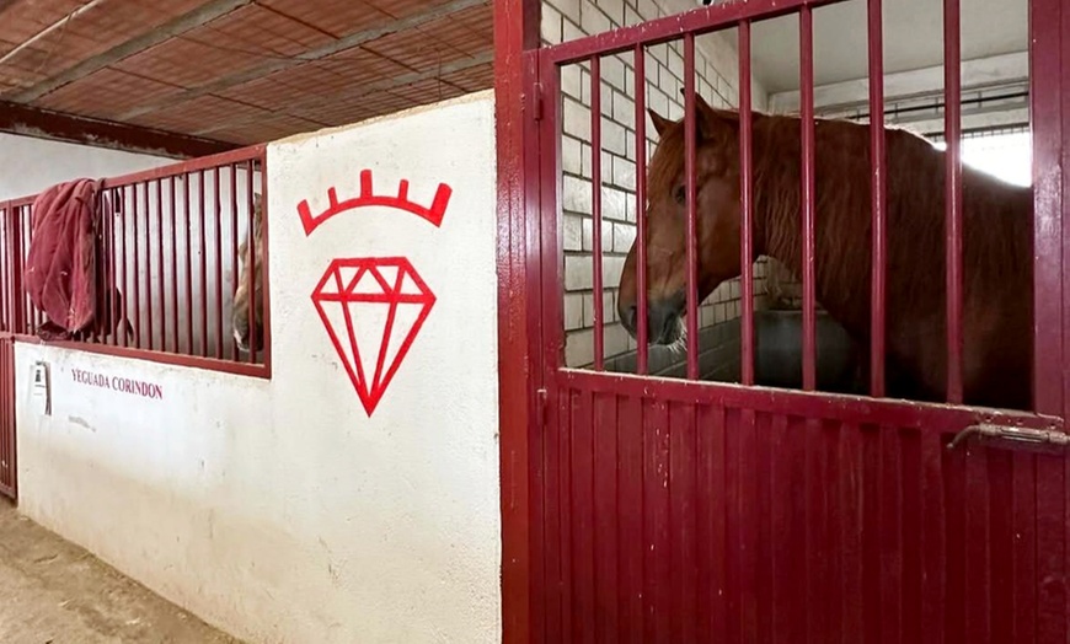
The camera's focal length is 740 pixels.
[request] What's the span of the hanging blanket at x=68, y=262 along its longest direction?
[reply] Roughly 0.84 m
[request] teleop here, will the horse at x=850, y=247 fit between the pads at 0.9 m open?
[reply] Yep
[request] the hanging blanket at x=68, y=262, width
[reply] Roughly 0.40 m
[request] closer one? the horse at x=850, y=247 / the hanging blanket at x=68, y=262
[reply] The horse
